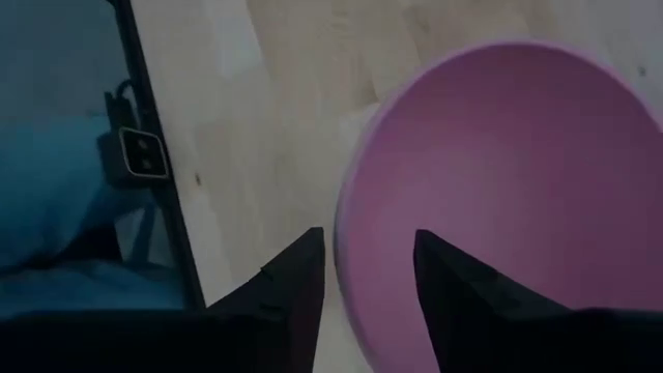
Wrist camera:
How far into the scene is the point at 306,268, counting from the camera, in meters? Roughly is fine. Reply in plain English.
The point at 306,268 is at a depth of 0.08 meters.
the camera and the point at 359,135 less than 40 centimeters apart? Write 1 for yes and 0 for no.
1
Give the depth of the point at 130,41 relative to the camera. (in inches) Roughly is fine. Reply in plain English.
The distance between the lens and the point at 130,41 is 13 inches.
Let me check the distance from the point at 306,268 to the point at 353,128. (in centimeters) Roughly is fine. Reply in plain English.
The real-world distance between the point at 306,268 and the point at 353,128 is approximately 22 centimeters.
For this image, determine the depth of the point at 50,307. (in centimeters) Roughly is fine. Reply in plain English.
The point at 50,307 is at a depth of 45 centimeters.
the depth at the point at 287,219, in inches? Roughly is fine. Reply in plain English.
The camera is separated from the point at 287,219 by 11 inches.
